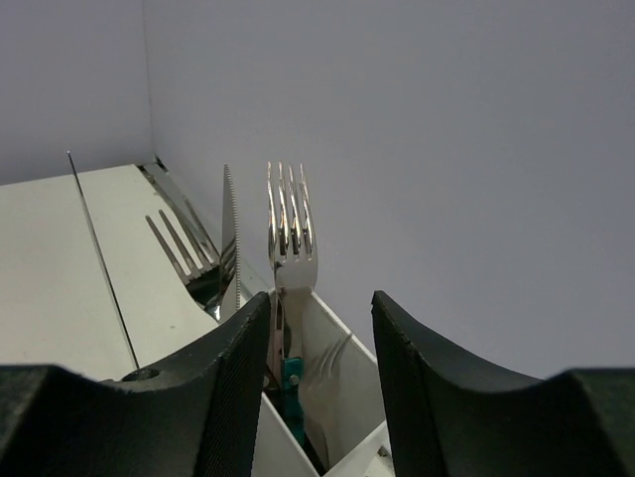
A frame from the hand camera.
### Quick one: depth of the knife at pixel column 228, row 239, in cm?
approximately 20.8 centimetres

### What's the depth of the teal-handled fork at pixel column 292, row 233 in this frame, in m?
approximately 0.212 metres

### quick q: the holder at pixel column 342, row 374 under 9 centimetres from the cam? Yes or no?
no

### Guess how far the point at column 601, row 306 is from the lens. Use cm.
approximately 18.6 centimetres

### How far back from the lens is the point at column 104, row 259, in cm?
approximately 40.3 centimetres

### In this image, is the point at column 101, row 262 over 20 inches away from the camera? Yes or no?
no

